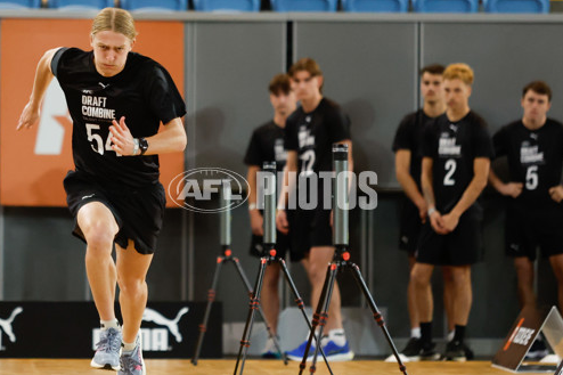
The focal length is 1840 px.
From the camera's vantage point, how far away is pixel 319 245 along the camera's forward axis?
15.1 metres

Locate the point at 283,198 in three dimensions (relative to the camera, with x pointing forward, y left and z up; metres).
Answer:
(15.23, -0.01, -0.09)

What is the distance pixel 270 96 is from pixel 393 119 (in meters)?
1.30

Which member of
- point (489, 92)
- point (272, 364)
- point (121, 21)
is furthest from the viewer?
point (489, 92)

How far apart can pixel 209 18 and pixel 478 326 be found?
3906 millimetres

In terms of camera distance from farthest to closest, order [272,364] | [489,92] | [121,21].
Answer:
[489,92]
[272,364]
[121,21]

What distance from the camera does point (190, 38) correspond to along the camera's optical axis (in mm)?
17187

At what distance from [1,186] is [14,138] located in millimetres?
455

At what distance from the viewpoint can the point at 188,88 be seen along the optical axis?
56.2ft

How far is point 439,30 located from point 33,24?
378cm

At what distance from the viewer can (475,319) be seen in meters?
17.7

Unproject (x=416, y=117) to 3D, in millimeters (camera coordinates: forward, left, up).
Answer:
(16459, -1205, 620)

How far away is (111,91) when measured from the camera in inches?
378

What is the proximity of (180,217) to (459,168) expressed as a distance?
3160mm

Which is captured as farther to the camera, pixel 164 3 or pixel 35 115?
pixel 164 3

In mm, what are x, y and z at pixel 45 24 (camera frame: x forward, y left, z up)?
(16901, 2169, 1495)

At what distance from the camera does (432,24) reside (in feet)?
56.8

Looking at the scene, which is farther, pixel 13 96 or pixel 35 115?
pixel 13 96

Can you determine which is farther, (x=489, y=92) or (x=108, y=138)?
(x=489, y=92)

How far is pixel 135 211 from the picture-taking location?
9.86 meters

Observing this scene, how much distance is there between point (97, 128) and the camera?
9.68 meters

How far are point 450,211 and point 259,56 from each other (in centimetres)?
273

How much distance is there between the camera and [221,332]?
1533 cm
